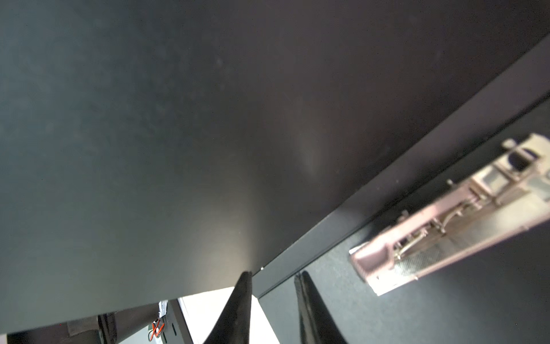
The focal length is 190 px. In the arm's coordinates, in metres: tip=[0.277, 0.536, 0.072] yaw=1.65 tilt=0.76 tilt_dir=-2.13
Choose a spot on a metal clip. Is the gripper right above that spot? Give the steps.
Metal clip: at (446, 214)
Where the gripper would land: (318, 243)
Error right in the image ≈ 0.068 m
Error up in the image ≈ 0.032 m
Image right, in the arm's axes = (cos(yaw), sin(yaw)) = (cos(1.65), sin(1.65)) = (-0.079, 0.997)
Image up, in the arm's axes = (-sin(yaw), cos(yaw)) = (-0.997, -0.079)
Move = error right × image right + error up × image up = 0.068 × (-0.079, 0.997) + 0.032 × (-0.997, -0.079) = (-0.037, 0.065) m
New position = tip + move = (0.277, 0.536) + (-0.037, 0.065) = (0.240, 0.601) m
Distance to move = √((-0.037)² + 0.065²) = 0.075 m
Lined up (within 0.02 m)? 0.075 ≥ 0.02, so no
